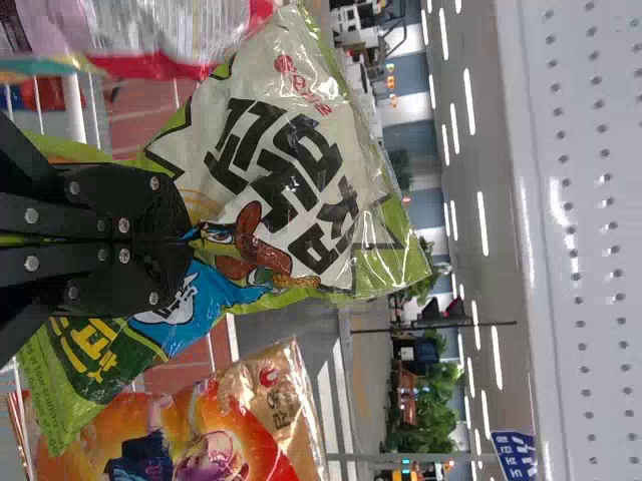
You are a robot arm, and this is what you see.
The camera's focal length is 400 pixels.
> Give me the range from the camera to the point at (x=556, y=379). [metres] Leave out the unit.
0.265
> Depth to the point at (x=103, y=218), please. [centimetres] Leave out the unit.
12.3
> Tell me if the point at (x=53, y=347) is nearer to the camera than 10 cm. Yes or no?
no
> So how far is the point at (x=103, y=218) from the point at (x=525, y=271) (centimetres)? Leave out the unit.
25.1
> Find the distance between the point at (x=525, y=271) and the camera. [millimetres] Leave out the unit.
266
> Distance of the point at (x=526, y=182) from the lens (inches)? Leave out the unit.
10.4
